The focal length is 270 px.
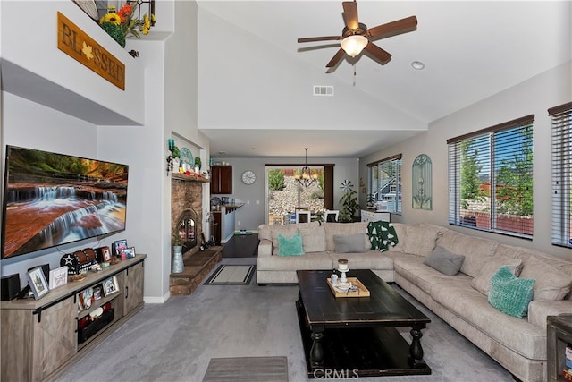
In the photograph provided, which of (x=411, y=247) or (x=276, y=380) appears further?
(x=411, y=247)

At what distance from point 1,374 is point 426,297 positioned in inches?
158

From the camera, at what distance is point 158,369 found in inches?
89.1

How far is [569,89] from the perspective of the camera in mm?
2678

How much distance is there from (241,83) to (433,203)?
4.24 m

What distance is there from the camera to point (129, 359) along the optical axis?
2.40m

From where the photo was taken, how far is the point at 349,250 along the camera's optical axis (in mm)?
4523

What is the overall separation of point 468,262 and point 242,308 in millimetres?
2903

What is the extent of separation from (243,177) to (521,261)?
25.4 feet

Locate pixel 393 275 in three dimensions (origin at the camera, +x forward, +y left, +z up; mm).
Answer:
(4238, -1699, -1339)

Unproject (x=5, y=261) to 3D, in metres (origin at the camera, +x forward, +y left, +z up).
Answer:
(2.24, 2.33, -0.59)

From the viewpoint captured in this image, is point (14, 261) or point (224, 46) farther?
point (224, 46)

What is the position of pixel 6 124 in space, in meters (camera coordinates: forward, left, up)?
(2.26, 2.34, 0.56)

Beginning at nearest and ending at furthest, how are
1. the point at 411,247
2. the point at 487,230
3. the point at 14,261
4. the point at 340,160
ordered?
1. the point at 14,261
2. the point at 487,230
3. the point at 411,247
4. the point at 340,160

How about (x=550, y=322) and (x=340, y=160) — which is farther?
(x=340, y=160)

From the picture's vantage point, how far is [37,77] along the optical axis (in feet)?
6.58

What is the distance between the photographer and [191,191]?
16.7ft

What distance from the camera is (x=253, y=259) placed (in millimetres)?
5805

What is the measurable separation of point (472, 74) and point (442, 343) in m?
3.25

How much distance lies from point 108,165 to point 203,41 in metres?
3.23

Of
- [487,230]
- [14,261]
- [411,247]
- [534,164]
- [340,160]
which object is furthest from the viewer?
[340,160]

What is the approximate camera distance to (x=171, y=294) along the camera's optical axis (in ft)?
12.5

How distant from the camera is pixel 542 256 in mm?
2662
